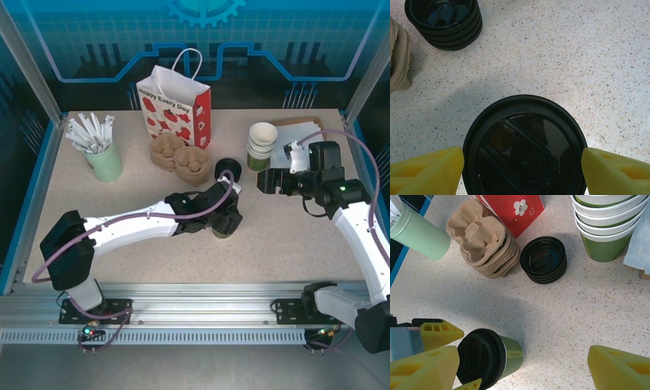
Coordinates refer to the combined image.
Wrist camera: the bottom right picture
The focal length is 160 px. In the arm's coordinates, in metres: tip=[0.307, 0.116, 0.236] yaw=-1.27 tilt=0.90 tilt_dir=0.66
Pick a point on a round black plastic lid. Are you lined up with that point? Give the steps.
Round black plastic lid: at (489, 357)
Where the gripper would land if lowered straight down: (573, 353)
Gap right in the image ≈ -0.096 m
Gap up in the image ≈ -0.006 m
Image right, in the arm's axes = (cos(yaw), sin(yaw)) = (cos(-1.27), sin(-1.27)) = (0.296, -0.955)
Image up, in the arm's axes = (-sin(yaw), cos(yaw)) = (0.955, 0.296)
Move = gap right · image right + gap up · image up = -0.096 · (0.296, -0.955) + (-0.006) · (0.955, 0.296) = (-0.034, 0.090) m
Goal = tip + move = (0.307, 0.116) + (-0.034, 0.090) = (0.273, 0.206) m
Length of the move = √((-0.034)² + 0.090²) = 0.096 m
Lined up (within 0.02 m)? 0.096 ≥ 0.02, so no
